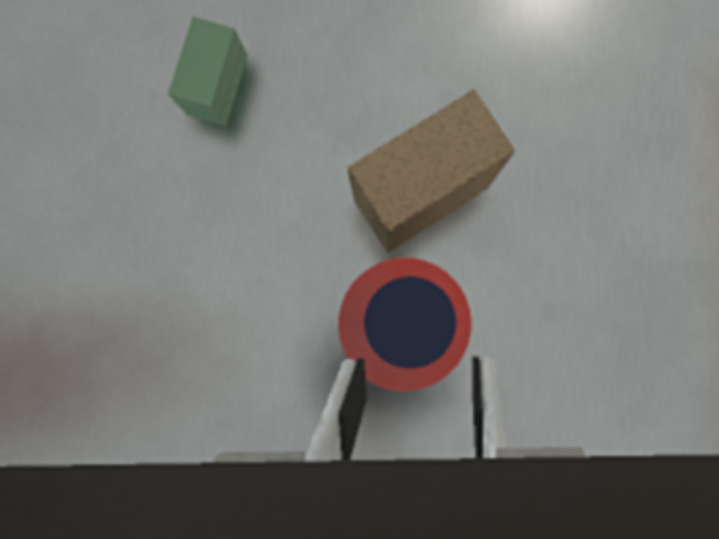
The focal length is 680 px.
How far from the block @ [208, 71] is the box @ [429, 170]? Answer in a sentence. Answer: The 3D distance between the box @ [429, 170] and the block @ [208, 71] comes to 13.8 cm.
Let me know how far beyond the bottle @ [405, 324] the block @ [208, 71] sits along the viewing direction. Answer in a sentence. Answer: Measured from the camera, the block @ [208, 71] sits behind the bottle @ [405, 324] by 15.0 cm.
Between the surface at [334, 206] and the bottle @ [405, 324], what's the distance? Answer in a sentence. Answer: The distance from the surface at [334, 206] to the bottle @ [405, 324] is 18.7 cm.
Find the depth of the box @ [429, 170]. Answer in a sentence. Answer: The depth of the box @ [429, 170] is 30.7 cm.
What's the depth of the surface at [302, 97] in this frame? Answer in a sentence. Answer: The camera is separated from the surface at [302, 97] by 40.1 cm.
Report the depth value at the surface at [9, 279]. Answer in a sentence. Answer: From where the picture was taken, the surface at [9, 279] is about 39.8 cm away.
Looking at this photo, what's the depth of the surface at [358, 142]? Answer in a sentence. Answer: The estimated depth of the surface at [358, 142] from the camera is 39.8 cm.
